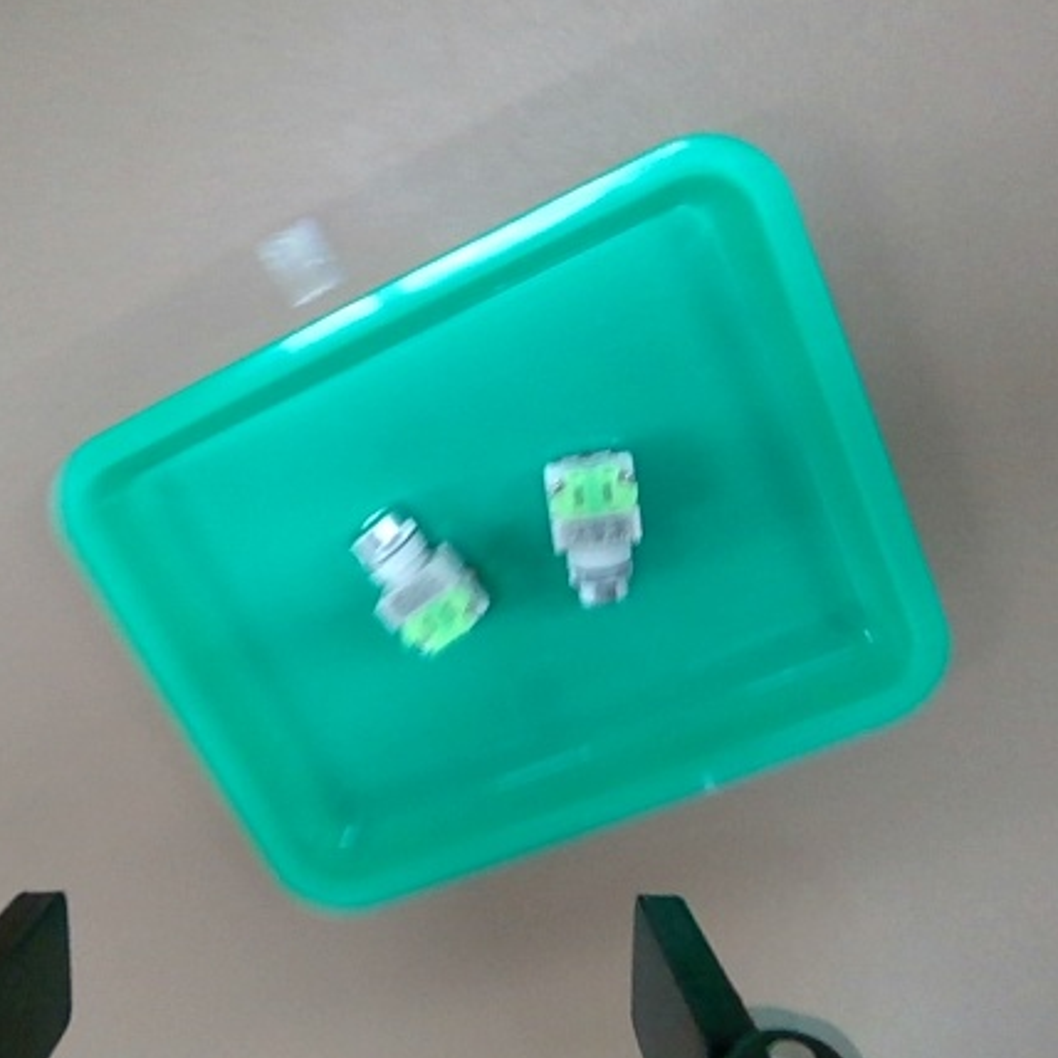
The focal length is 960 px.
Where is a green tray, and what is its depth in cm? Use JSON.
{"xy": [779, 297], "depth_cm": 36.7}
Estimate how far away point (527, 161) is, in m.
0.381
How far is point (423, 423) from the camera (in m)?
0.421
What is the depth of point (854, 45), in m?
0.356
